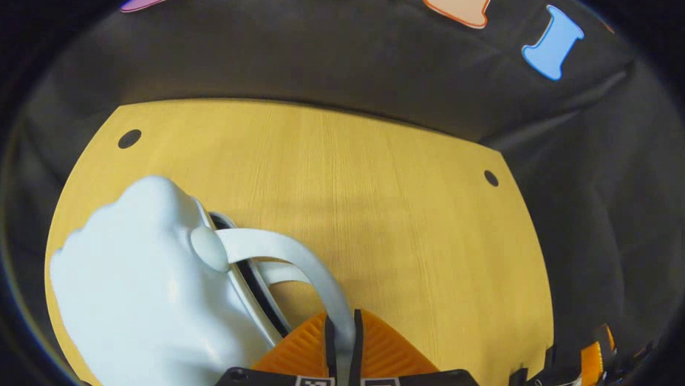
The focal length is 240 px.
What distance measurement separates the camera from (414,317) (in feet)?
0.941

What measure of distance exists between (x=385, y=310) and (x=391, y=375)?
24.7 cm

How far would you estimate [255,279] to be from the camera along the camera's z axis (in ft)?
0.637

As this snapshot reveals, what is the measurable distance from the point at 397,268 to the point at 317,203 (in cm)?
16.5

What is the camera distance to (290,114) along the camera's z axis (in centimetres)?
45.2

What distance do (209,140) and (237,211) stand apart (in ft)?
0.561

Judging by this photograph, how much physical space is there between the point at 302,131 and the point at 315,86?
10.8 centimetres

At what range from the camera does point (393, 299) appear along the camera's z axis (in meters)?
0.298

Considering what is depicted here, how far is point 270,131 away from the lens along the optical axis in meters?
0.410

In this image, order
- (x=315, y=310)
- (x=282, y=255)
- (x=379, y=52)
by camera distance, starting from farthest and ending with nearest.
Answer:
1. (x=379, y=52)
2. (x=315, y=310)
3. (x=282, y=255)

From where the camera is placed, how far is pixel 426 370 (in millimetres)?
65

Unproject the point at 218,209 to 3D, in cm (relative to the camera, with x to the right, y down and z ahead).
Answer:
(-17.6, 2.2, 30.1)

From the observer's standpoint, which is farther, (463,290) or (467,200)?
(467,200)

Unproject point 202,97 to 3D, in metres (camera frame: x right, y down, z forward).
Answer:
(-0.302, -0.244, 0.412)

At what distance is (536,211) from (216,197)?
743mm

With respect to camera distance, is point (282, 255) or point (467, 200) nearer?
point (282, 255)

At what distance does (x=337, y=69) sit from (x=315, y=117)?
0.410 feet

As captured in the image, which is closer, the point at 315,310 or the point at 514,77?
the point at 315,310

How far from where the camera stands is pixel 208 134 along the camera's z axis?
36.9 centimetres

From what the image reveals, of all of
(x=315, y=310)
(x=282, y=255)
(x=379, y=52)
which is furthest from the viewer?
(x=379, y=52)

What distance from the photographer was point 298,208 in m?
0.342

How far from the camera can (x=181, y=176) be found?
311 mm

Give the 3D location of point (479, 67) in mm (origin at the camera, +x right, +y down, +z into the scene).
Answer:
(268, -300, 356)
